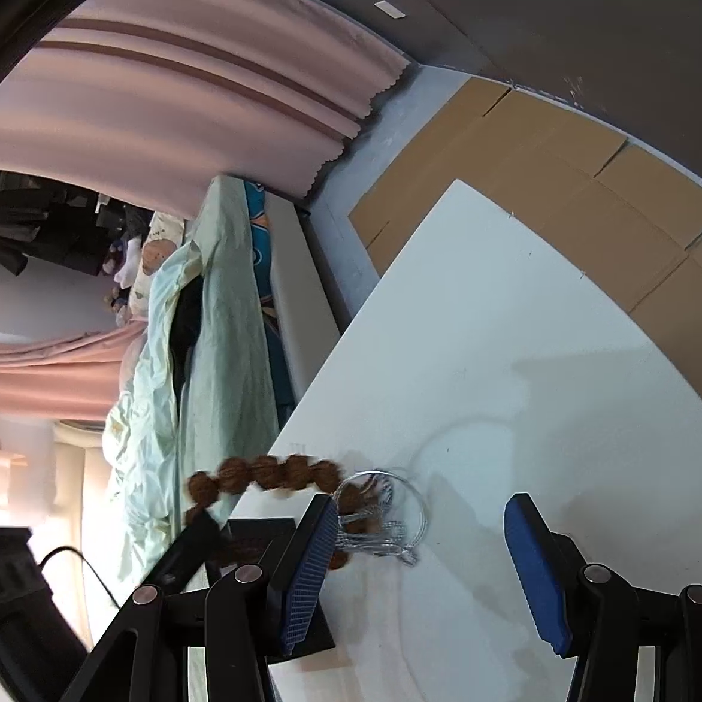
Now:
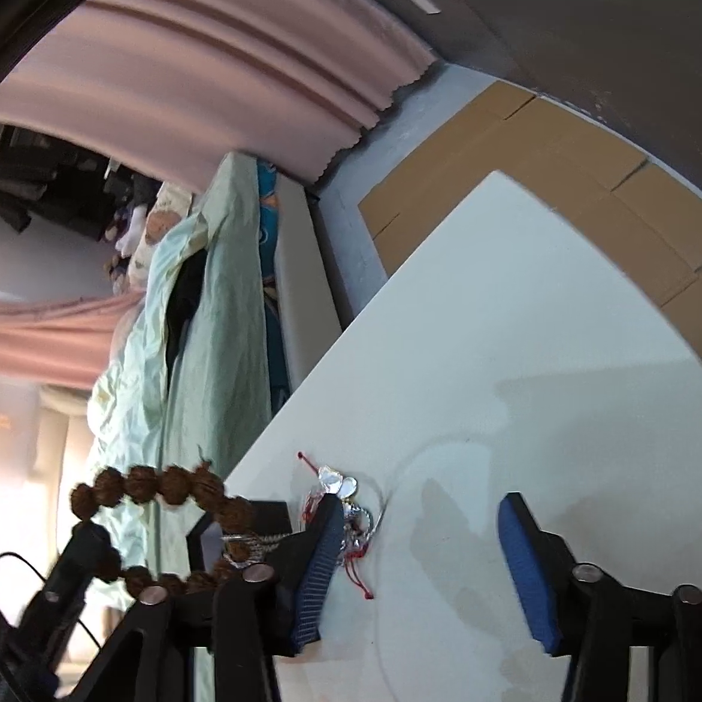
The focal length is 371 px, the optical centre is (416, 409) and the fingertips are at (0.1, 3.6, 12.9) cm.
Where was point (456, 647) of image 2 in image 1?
[473, 641]
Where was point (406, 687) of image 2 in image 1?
[431, 680]
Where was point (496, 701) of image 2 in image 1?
[513, 692]
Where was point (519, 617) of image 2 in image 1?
[528, 617]
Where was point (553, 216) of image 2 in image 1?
[516, 216]
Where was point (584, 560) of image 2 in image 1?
[594, 561]
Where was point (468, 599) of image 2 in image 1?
[483, 595]
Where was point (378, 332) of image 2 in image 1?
[376, 332]
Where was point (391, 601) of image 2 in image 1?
[410, 595]
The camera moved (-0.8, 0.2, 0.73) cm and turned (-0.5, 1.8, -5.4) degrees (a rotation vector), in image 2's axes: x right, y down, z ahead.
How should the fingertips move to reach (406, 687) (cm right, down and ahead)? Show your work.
In image 1: (431, 680)
Lens distortion: too large to triangulate
Depth ≈ 17.0 cm
Right of the camera ≈ -0.6 cm
Down from the camera ≈ 16.1 cm
Offset = (right, down, depth) - fingertips = (-0.6, 16.1, 17.0) - (0.1, 3.6, 12.9) = (-0.7, 12.5, 4.1) cm
Between the fingers? no
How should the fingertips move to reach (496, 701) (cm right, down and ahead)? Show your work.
In image 1: (513, 692)
Lens distortion: too large to triangulate
Depth ≈ 13.4 cm
Right of the camera ≈ 3.8 cm
Down from the camera ≈ 14.1 cm
Offset = (right, down, depth) - fingertips = (3.8, 14.1, 13.4) - (0.1, 3.6, 12.9) = (3.7, 10.5, 0.5) cm
Between the fingers? no
